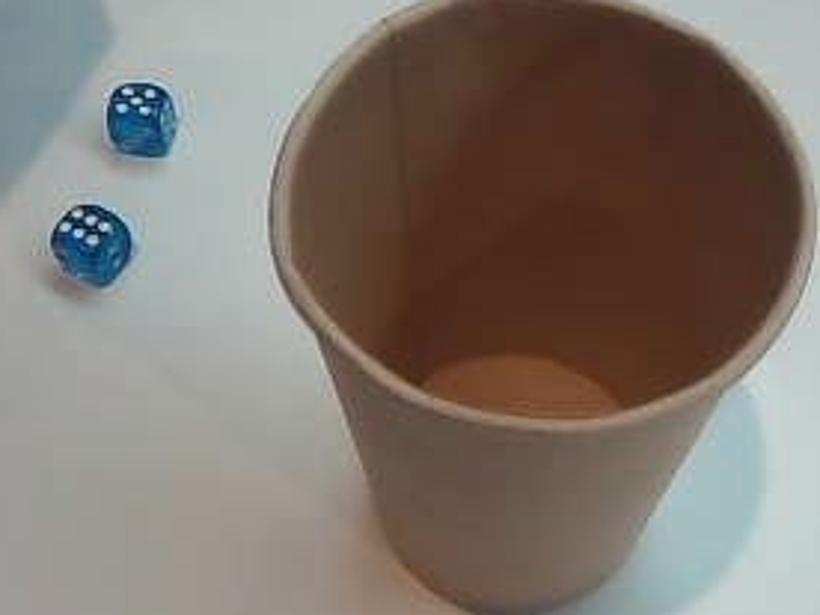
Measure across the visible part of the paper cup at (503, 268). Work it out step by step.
True size ≈ 6.9 cm
Edges: (293, 125), (708, 408)
Apparent size = √((708 − 293)² + (408 − 125)²) = 502 px
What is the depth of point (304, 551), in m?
0.256
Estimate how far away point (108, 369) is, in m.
0.275
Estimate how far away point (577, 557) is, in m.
0.225
